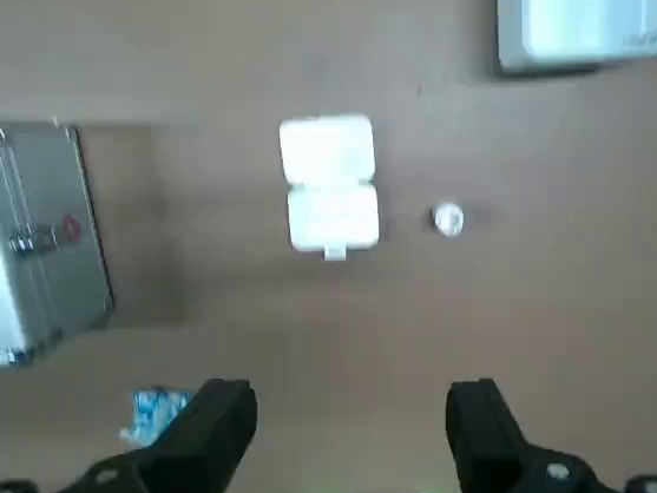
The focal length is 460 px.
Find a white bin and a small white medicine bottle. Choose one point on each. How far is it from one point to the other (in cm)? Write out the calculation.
White bin: pixel (613, 11), depth ~ 50.7 cm
Small white medicine bottle: pixel (448, 221), depth ~ 54.3 cm
Offset in the image plane ~ 29.6 cm
Depth offset = 54.3 - 50.7 = 3.6 cm
Distance = sqrt(offset in the image plane**2 + depth offset**2) = sqrt(29.6**2 + 3.6**2) = 29.8 cm
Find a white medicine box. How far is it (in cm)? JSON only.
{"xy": [330, 198], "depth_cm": 56.4}
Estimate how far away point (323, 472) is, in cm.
67.7
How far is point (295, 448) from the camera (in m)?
0.67
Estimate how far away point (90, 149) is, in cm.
56.3
